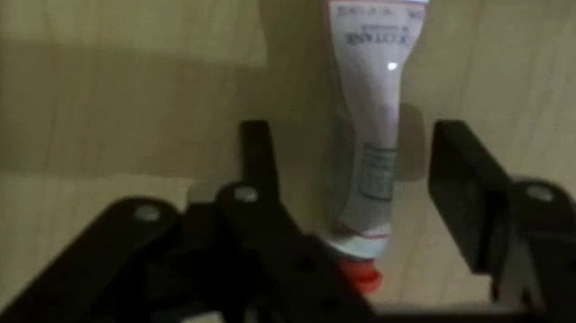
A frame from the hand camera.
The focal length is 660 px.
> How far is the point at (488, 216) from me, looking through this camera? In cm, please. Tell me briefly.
13.9 cm or so.
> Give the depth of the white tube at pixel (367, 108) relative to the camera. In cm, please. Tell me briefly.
Estimated at 15.8 cm.
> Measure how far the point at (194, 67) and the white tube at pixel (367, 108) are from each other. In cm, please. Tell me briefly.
It comes to 4.6 cm.
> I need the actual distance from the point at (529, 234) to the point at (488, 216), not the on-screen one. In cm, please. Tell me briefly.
Around 2.7 cm.
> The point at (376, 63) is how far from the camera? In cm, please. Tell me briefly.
I'd estimate 15.5 cm.
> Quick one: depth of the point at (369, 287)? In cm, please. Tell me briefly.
It's roughly 18.5 cm from the lens.
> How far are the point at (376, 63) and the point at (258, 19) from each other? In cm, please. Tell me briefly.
Just about 3.3 cm.
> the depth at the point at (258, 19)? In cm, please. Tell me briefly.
Close to 16.5 cm.
